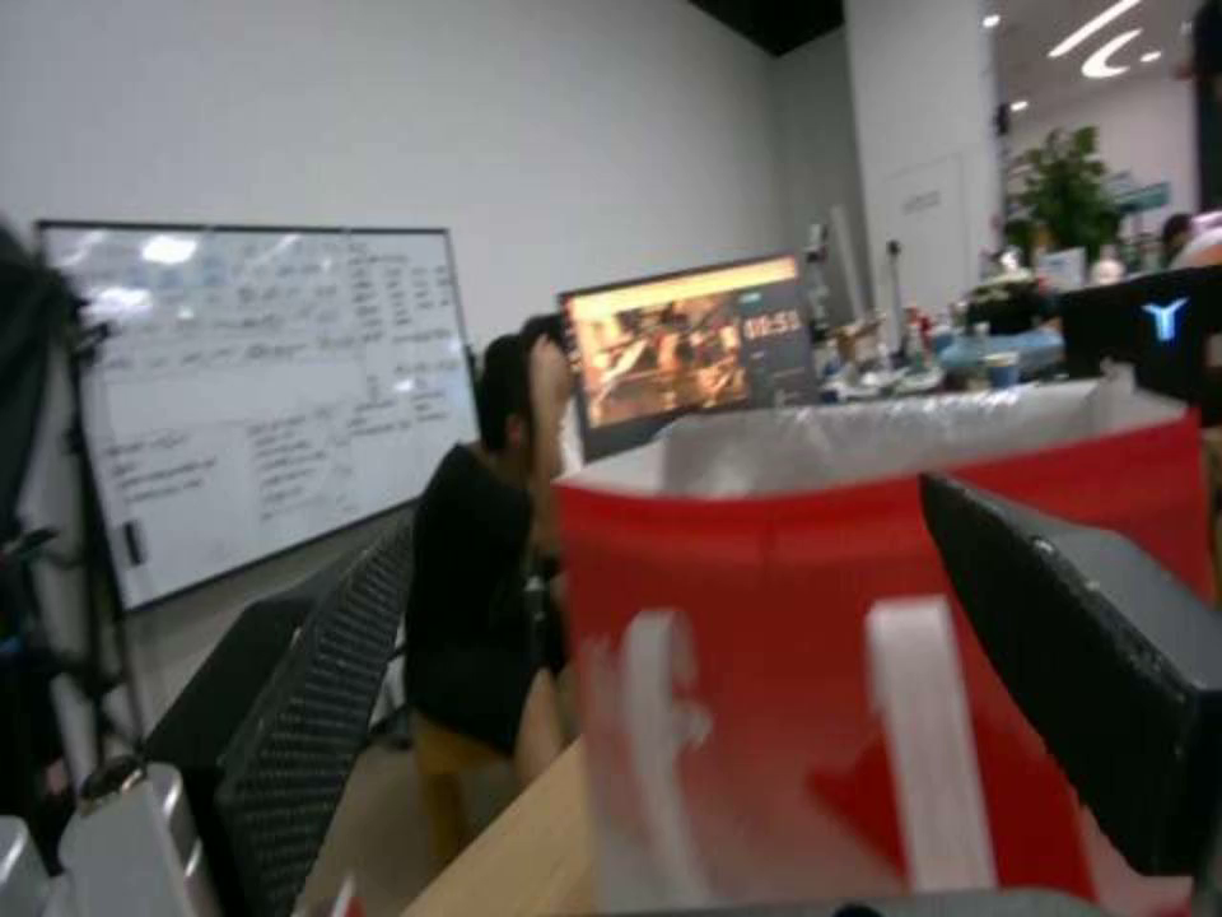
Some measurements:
What's the end-to-end length of the whiteboard? 4.8 feet
How far does the camera sit from the whiteboard? 7.5 feet
How far off is the takeout bag from whoever took this picture? 0.8 feet
